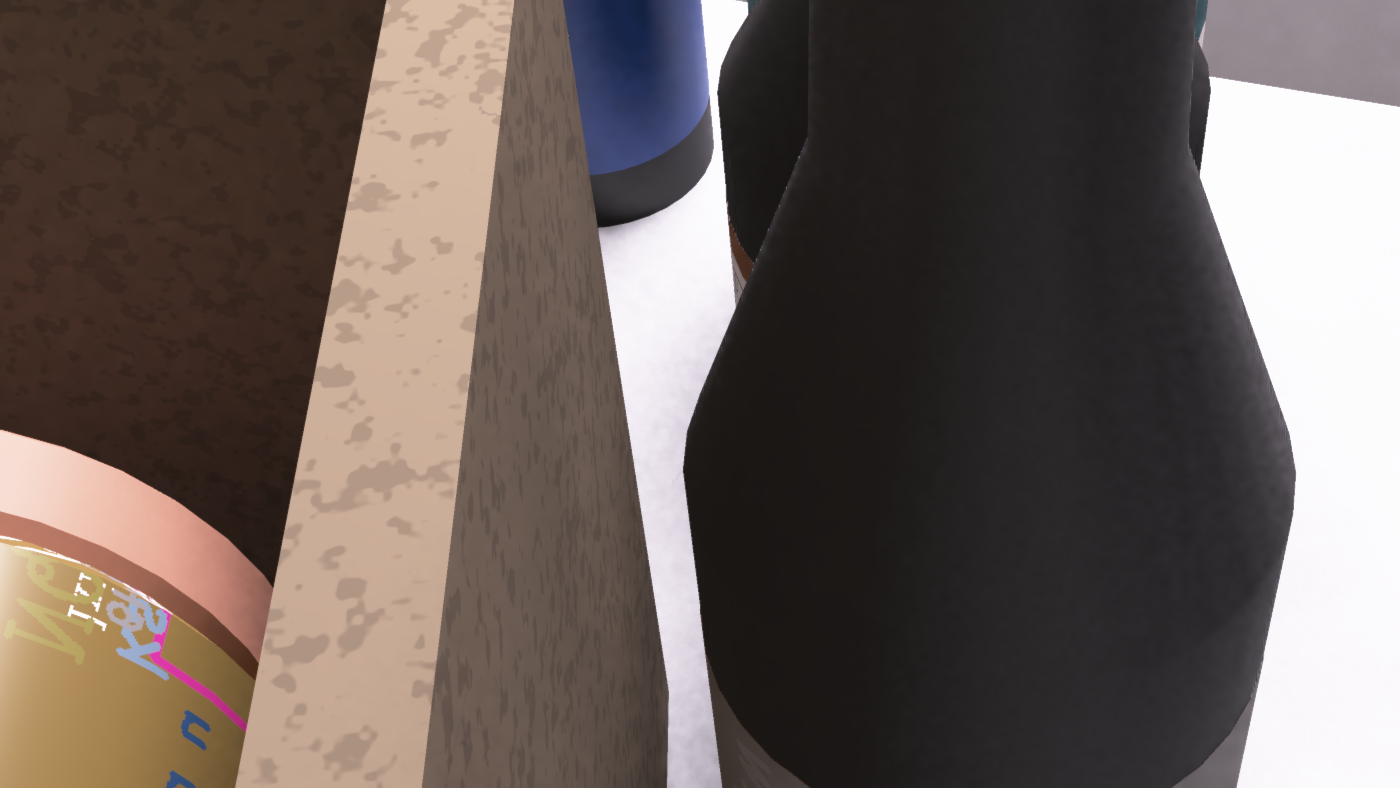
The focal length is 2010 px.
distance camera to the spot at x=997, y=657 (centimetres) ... 18
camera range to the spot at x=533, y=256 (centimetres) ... 21
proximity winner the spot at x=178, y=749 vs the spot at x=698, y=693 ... spot at x=178, y=749
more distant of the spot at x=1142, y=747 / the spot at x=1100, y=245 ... spot at x=1142, y=747
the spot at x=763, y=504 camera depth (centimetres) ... 18
